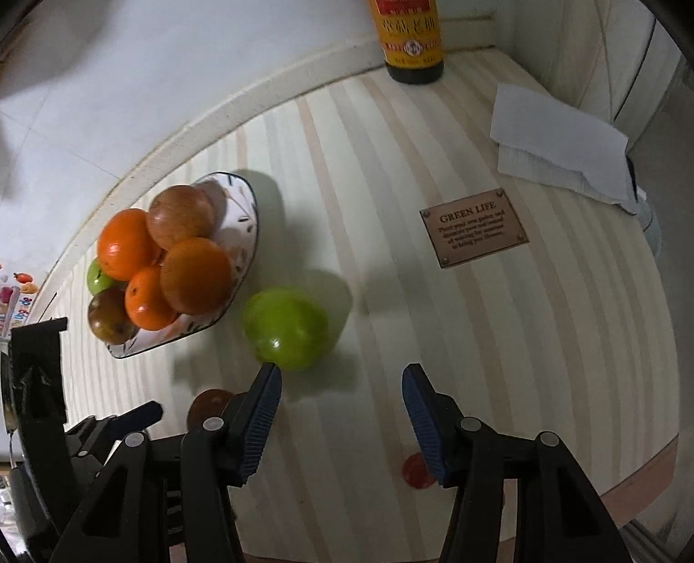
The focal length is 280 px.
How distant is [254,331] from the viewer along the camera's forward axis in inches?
6.46

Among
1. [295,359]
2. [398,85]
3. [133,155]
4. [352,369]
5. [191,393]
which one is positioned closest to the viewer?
[295,359]

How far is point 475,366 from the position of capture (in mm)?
165

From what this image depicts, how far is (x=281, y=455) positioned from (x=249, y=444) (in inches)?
5.75

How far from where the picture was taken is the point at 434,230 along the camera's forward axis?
0.640 ft

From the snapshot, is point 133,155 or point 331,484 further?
point 133,155

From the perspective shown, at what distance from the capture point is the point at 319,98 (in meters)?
0.264

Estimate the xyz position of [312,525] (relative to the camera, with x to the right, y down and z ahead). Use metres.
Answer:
(-0.027, 0.196, 0.161)

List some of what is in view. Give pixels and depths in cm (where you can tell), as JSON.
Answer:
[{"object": "sauce bottle", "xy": [409, 34]}, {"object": "folded white cloth", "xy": [562, 145]}, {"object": "orange", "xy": [208, 401], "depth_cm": 16.9}, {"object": "brown label tag", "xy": [473, 227], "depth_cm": 18.7}, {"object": "green apple", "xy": [287, 327], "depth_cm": 15.6}]

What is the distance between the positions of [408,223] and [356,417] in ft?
0.473

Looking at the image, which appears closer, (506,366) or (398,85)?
(506,366)

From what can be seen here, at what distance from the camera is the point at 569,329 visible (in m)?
0.150

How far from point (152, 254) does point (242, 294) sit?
11.4 cm

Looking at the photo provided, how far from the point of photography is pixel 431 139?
0.214 m

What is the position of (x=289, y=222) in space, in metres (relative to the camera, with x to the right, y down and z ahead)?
(-0.049, -0.050, 0.231)

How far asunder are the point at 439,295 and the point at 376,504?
0.160 meters

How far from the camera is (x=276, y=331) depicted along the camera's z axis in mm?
157

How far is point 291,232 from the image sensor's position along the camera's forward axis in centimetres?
22.7
